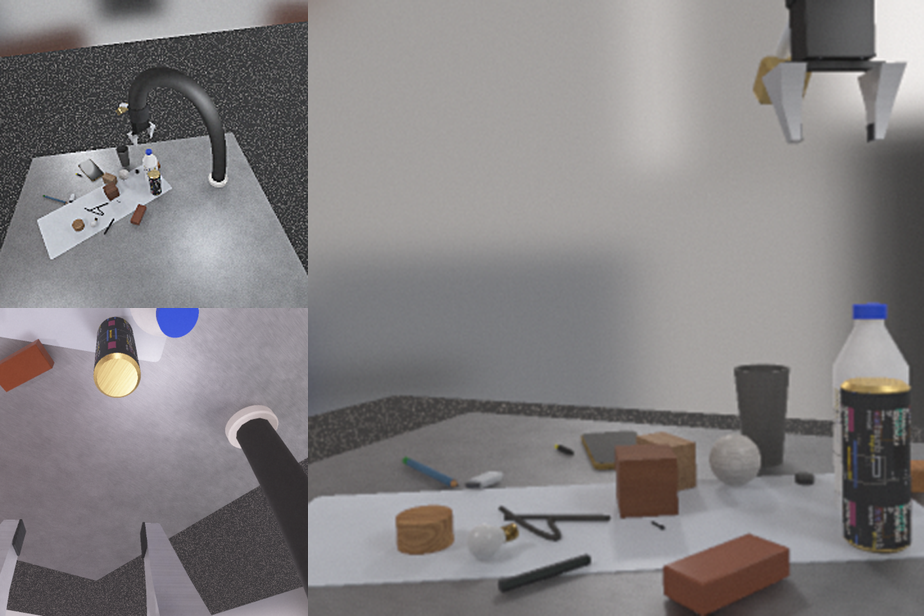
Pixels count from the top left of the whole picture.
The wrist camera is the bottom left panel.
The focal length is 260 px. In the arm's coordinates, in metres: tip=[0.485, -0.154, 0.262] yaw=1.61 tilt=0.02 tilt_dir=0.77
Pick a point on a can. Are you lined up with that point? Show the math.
Can: at (116, 359)
Going straight down, the gripper lands at: (99, 323)
Gap right in the picture: about 0.020 m
Gap up in the picture: about 0.007 m, ignoring height (the point only appears below the landing spot because of the viewpoint)
Picture right, in the arm's axes = (cos(yaw), sin(yaw)) = (cos(1.61), sin(1.61)) = (-0.039, 0.999)
Picture up, in the arm's axes = (-sin(yaw), cos(yaw)) = (-0.999, -0.039)
Move = gap right * picture right + gap up * picture up = 0.020 * (-0.039, 0.999) + 0.007 * (-0.999, -0.039) = (-0.008, 0.020) m
Goal = tip + move = (0.485, -0.154) + (-0.008, 0.020) = (0.477, -0.134) m
Distance to move = sqrt((-0.008)^2 + 0.020^2) = 0.022 m
Lined up (within 0.02 m)? 0.022 >= 0.02, so no
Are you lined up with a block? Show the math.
Block: at (22, 366)
Going straight down, the gripper lands at: (99, 323)
Gap right in the picture: about -0.114 m
Gap up in the picture: about -0.058 m
Picture right, in the arm's axes = (cos(yaw), sin(yaw)) = (cos(1.61), sin(1.61)) = (-0.039, 0.999)
Picture up, in the arm's axes = (-sin(yaw), cos(yaw)) = (-0.999, -0.039)
Move = gap right * picture right + gap up * picture up = -0.114 * (-0.039, 0.999) + (-0.058) * (-0.999, -0.039) = (0.062, -0.112) m
Goal = tip + move = (0.485, -0.154) + (0.062, -0.112) = (0.547, -0.266) m
Distance to move = sqrt(0.062^2 + (-0.112)^2) = 0.128 m
Lined up (within 0.02 m)? 0.128 >= 0.02, so no
